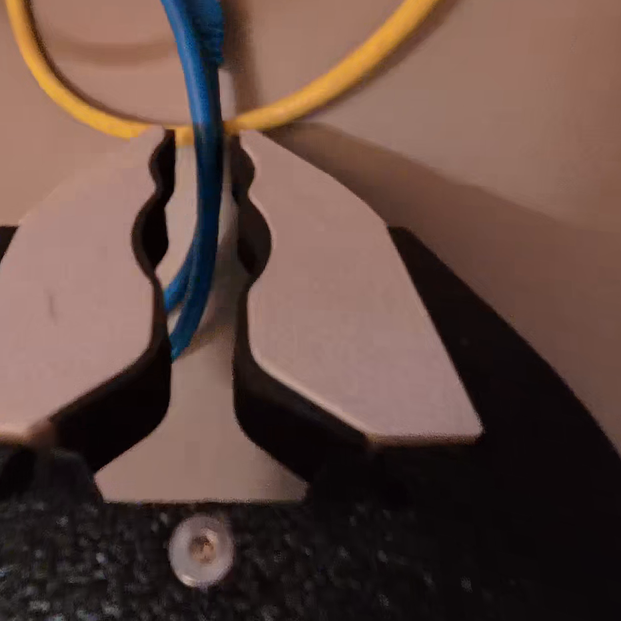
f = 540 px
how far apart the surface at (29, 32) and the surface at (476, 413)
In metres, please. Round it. Approximately 0.17 m.
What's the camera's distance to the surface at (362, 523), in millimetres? Roughly 59 mm from the viewpoint.
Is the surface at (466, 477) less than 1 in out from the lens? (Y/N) N
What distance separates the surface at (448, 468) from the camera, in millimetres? 69 mm.
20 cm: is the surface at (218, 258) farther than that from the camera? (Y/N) N
